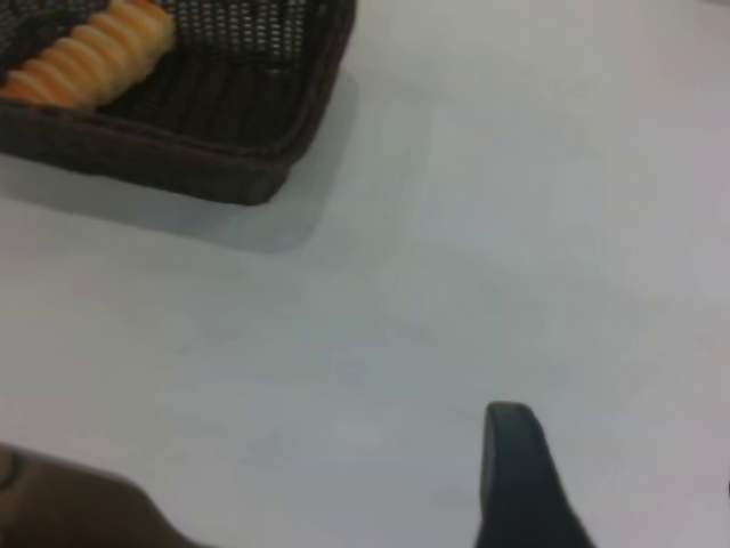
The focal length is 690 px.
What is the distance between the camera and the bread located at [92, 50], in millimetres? 527 mm
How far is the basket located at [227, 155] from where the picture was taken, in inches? 16.8 in
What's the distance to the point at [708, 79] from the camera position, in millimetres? 631 mm
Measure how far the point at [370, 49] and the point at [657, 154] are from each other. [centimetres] 26.3 cm
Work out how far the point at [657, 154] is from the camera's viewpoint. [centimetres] 57.9 cm
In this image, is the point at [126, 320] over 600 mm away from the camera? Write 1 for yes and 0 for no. 0
